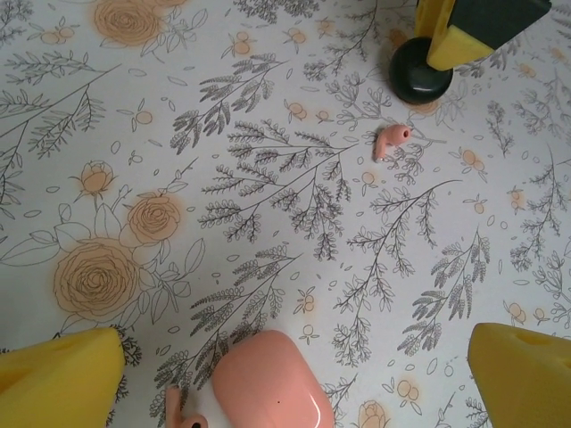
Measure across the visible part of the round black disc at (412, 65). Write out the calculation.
Actual size ≈ 4.8 cm
Endpoints: (399, 47), (436, 99)
Size in pixels = sqrt((436 - 399)^2 + (99 - 47)^2) = 64 px
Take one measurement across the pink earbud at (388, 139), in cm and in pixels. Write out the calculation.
Actual size ≈ 2.6 cm
Endpoints: (374, 150), (406, 126)
Size in pixels = sqrt((406 - 374)^2 + (150 - 126)^2) = 40 px
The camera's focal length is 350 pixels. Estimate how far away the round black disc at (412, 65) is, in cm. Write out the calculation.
Distance from the camera = focal length * actual size / size in pixels = 350 * 4.8 / 64 = 26.2 cm
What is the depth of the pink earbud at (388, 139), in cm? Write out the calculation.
Distance from the camera = focal length * actual size / size in pixels = 350 * 2.6 / 40 = 22.8 cm
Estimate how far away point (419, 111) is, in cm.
27.2
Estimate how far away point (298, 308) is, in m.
0.20
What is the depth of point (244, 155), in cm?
21.9
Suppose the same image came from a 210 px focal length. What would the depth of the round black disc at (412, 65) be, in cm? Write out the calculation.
Distance from the camera = focal length * actual size / size in pixels = 210 * 4.8 / 64 = 15.8 cm
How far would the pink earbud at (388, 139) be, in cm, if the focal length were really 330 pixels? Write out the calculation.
Distance from the camera = focal length * actual size / size in pixels = 330 * 2.6 / 40 = 21.4 cm
